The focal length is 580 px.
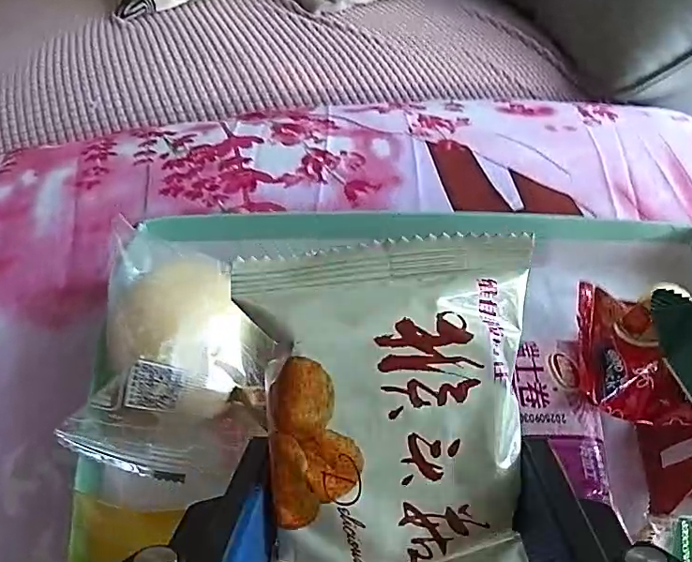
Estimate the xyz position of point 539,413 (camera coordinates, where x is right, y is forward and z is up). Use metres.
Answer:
(0.063, 0.178, -0.043)

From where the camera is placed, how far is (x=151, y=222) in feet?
0.793

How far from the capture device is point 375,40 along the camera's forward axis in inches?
17.28

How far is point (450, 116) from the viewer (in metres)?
0.371

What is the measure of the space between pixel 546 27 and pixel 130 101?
382 millimetres

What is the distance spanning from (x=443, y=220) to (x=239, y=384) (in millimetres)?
129

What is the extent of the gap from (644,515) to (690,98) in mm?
451

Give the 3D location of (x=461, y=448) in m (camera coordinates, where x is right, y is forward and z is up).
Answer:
(0.022, 0.104, -0.032)

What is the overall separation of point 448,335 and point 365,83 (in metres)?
0.338

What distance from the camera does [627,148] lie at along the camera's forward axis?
36.9cm

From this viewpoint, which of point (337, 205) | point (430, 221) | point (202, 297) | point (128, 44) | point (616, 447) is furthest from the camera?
point (128, 44)

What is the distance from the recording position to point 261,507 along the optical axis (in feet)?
0.315

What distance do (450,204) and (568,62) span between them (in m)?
0.274

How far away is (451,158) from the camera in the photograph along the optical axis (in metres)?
0.334

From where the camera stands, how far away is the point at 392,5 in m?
0.482

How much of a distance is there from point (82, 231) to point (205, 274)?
0.122 meters

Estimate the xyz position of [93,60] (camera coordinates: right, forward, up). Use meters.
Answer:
(-0.199, 0.397, 0.172)

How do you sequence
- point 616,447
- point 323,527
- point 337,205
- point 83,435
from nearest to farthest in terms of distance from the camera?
point 323,527 < point 83,435 < point 616,447 < point 337,205

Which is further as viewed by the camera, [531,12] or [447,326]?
[531,12]

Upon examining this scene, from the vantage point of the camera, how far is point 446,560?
9.8 centimetres

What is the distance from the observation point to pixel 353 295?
0.365 feet

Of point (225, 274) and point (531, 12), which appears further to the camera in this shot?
point (531, 12)

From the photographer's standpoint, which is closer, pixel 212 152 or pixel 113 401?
pixel 113 401
